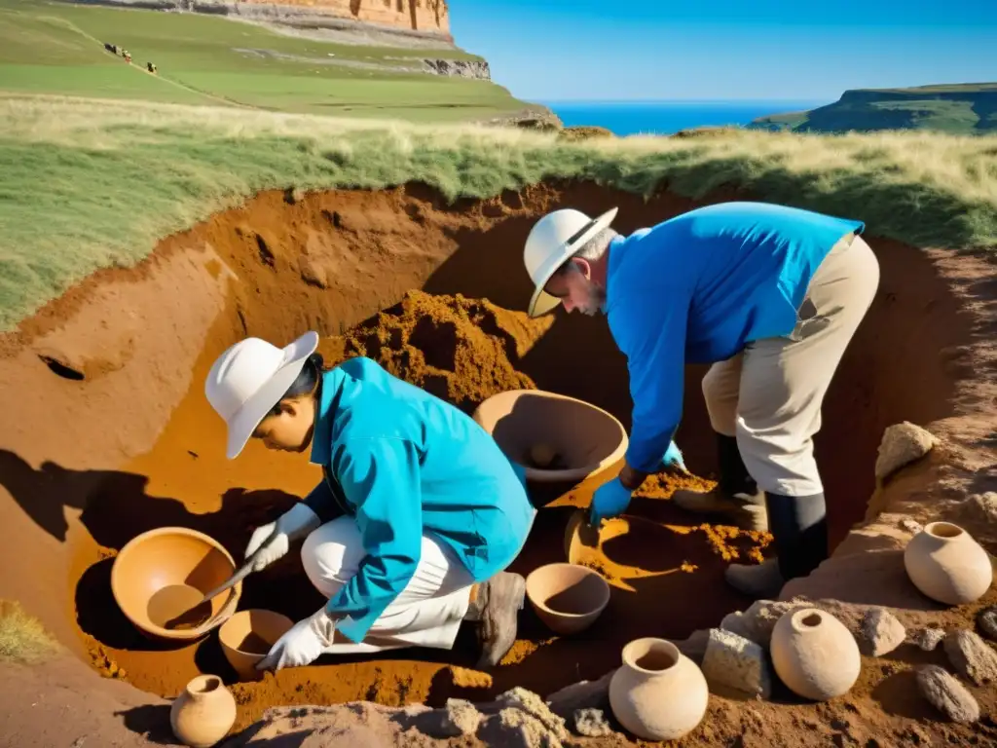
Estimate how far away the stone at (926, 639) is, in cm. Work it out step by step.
Edge pixels: (940, 628), (921, 650)
True size ≈ 9.3 cm
Size in the image = √((940 - 921)² + (650 - 628)²) = 29 px
Focal length ≈ 680 px
Depth = focal length × true size / size in the image = 680 × 9.3 / 29 = 218.1 cm
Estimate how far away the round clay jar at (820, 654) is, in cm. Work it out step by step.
Edge pixels: (815, 607), (815, 701)
True size ≈ 27.0 cm
Size in the image = 701 - 607 = 94 px
Depth = focal length × true size / size in the image = 680 × 27.0 / 94 = 195.3 cm
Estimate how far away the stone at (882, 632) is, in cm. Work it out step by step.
Edge pixels: (878, 607), (878, 657)
True size ≈ 15.8 cm
Size in the image = 657 - 607 = 50 px
Depth = focal length × true size / size in the image = 680 × 15.8 / 50 = 214.9 cm
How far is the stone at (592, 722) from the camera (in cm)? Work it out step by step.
Edge pixels: (573, 723), (609, 723)
True size ≈ 10.5 cm
Size in the image = 609 - 573 = 36 px
Depth = focal length × true size / size in the image = 680 × 10.5 / 36 = 198.3 cm
